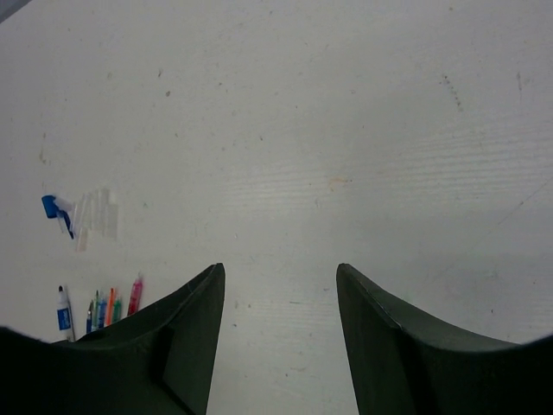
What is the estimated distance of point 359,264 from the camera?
265mm

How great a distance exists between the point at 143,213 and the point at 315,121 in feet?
0.74

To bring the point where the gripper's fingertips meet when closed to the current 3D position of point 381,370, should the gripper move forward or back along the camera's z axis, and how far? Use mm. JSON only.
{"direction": "back", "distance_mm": 68}

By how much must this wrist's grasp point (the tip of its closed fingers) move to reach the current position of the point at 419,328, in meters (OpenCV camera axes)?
(0.033, 0.009, -0.072)

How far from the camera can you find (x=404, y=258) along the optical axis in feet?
0.81

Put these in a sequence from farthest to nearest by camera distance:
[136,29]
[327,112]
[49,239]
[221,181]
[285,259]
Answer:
[49,239]
[136,29]
[221,181]
[285,259]
[327,112]

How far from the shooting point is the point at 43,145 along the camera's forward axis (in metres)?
0.49

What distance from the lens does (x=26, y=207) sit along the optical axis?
517 mm

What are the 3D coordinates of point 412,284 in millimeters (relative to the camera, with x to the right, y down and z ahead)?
(94, 52, 246)

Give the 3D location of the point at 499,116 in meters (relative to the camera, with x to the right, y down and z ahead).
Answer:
(0.139, -0.062, 0.216)

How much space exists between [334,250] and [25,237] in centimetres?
50.6

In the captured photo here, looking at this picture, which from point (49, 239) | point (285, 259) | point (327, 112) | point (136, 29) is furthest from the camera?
point (49, 239)

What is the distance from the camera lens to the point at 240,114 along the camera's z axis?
12.43 inches

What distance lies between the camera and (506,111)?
0.21 meters

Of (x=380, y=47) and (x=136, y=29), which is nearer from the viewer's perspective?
(x=380, y=47)

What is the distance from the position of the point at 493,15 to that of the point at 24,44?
0.62 m

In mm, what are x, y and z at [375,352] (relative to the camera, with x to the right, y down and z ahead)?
(24, 36, 87)

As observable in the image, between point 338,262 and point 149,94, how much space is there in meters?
0.28

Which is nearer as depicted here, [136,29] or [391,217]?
[391,217]

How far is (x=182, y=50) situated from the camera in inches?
13.79

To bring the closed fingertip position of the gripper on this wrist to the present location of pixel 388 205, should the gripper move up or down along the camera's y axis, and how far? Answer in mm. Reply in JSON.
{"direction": "up", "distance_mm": 24}

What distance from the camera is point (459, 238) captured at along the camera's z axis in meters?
0.23

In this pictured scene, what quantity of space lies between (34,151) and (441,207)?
1.822 ft

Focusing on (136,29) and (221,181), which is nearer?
(221,181)

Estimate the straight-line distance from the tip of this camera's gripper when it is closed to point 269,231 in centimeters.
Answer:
15.5

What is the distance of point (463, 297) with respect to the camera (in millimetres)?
230
